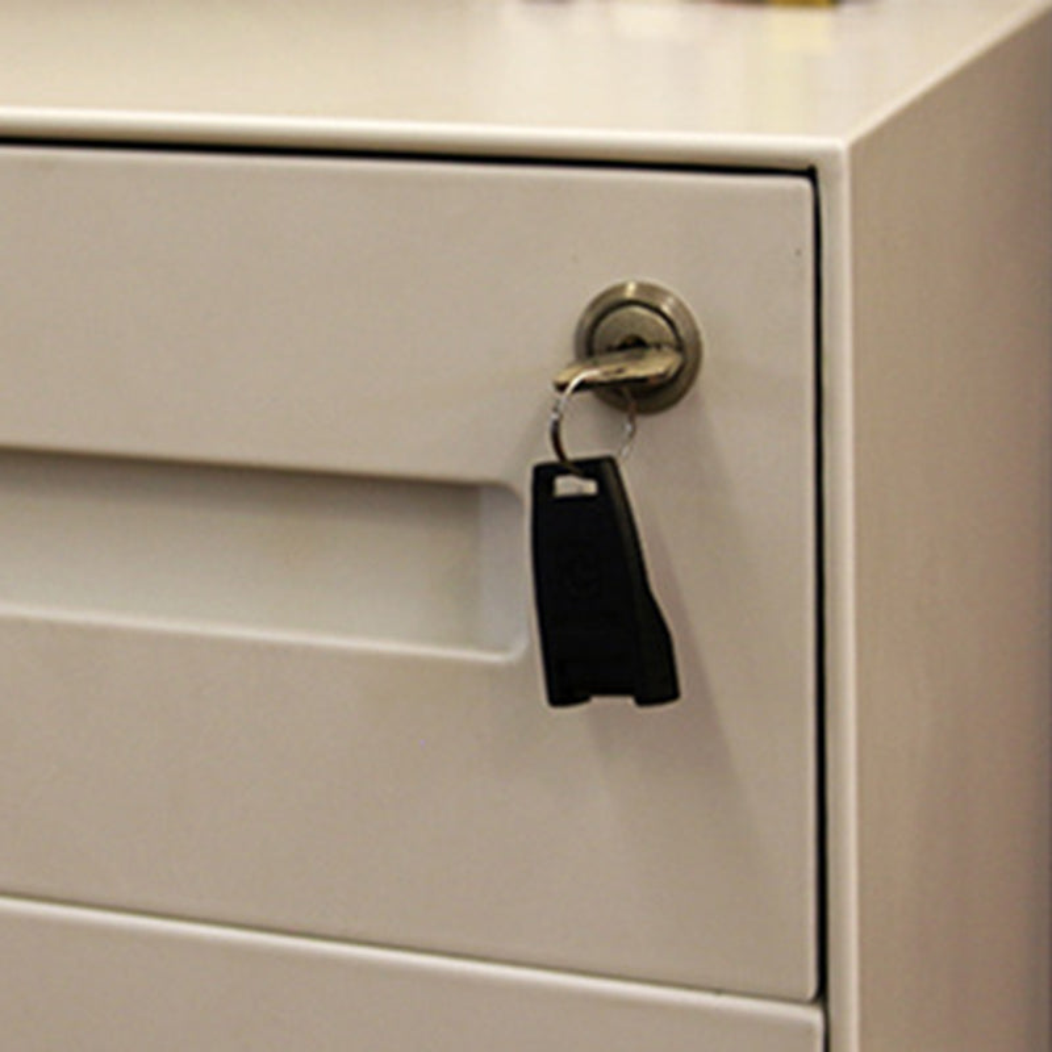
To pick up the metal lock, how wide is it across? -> About 0.023 metres.
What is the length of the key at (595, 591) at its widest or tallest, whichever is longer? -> About 0.042 metres.
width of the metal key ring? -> About 0.017 metres.
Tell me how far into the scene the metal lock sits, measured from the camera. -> About 0.543 metres.
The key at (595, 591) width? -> About 0.020 metres.
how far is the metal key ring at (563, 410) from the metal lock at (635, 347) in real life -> About 0.021 metres.
